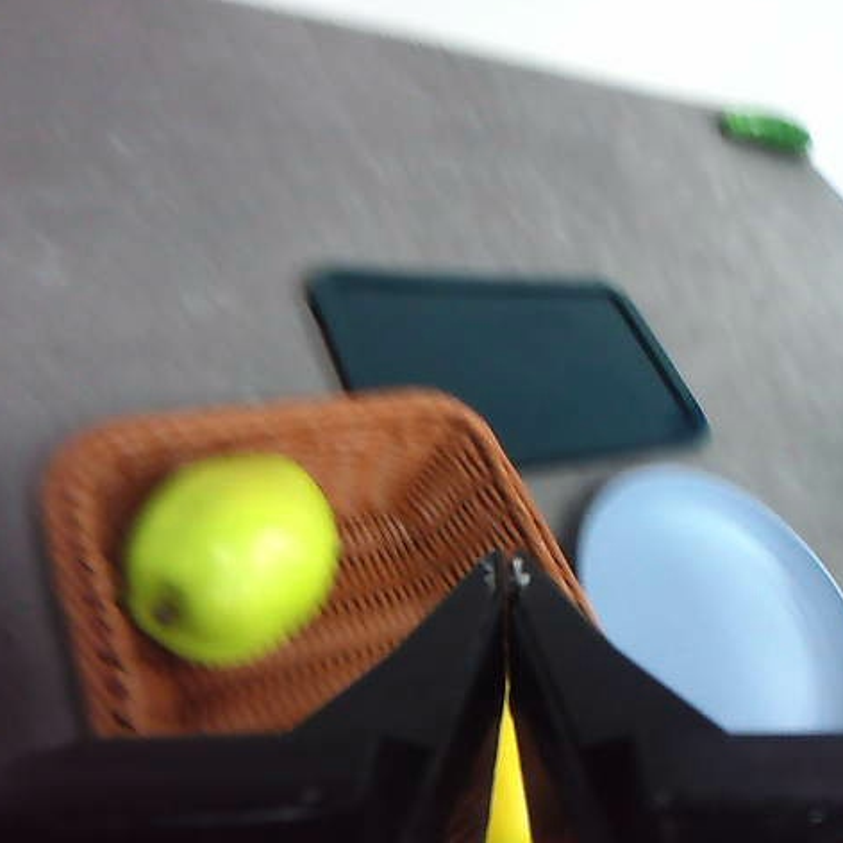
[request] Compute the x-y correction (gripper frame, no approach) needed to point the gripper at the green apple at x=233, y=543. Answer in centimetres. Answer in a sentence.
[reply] In the gripper's own frame, pointing the fingers straight at the green apple at x=233, y=543 calls for a shift of 9.5 cm left and 6.9 cm down.
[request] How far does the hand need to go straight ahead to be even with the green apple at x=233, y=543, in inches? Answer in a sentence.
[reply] The approach-axis offset between the TCP and the green apple at x=233, y=543 is 5.3 in.
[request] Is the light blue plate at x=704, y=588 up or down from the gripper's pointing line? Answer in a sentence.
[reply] For pointing at the light blue plate at x=704, y=588, the required vertical shift in the tool frame is down.
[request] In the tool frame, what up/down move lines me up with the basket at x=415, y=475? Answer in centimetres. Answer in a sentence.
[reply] In the gripper's own frame, the vertical correction needed to align with the basket at x=415, y=475 is 10.0 cm down.
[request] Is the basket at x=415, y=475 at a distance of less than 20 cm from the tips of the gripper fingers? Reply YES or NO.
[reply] NO
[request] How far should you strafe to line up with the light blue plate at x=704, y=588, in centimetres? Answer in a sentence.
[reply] The left/right gap between the gripper fingers and the light blue plate at x=704, y=588 measures 12.1 cm right.
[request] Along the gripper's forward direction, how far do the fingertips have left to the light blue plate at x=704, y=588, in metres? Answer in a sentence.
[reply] The remaining forward travel before the fingers are even with the light blue plate at x=704, y=588 is 0.312 m.
